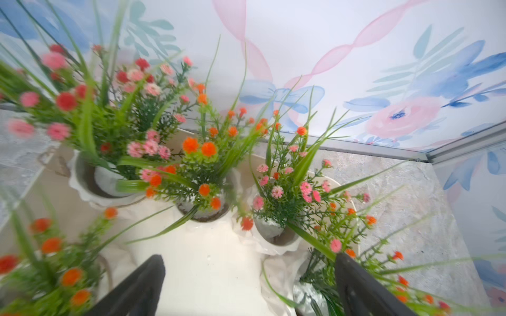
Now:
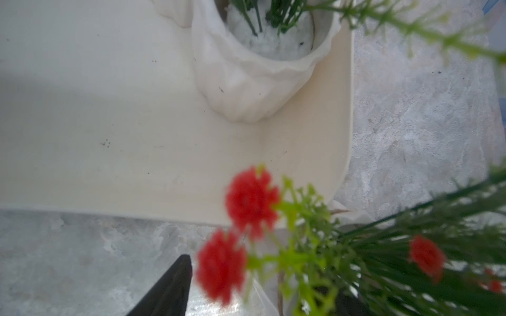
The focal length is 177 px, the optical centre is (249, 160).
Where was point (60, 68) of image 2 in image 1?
[187, 291]
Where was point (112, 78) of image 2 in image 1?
[213, 294]
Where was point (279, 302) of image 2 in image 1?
out of view
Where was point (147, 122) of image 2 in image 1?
out of view
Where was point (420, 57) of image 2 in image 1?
[405, 241]
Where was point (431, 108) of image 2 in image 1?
[422, 284]
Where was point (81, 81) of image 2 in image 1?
[197, 300]
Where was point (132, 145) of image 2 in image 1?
out of view
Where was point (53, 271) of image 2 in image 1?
out of view
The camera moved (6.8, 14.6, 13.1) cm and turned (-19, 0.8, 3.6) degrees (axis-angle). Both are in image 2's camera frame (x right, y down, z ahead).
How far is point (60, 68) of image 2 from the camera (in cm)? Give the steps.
In image 1: (187, 291)
Lens distortion: small, but non-square pixels can throw off triangulation
Estimated depth ≈ 13.4 cm
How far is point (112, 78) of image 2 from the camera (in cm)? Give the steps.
In image 1: (213, 294)
Lens distortion: small, but non-square pixels can throw off triangulation
Estimated depth ≈ 14.3 cm
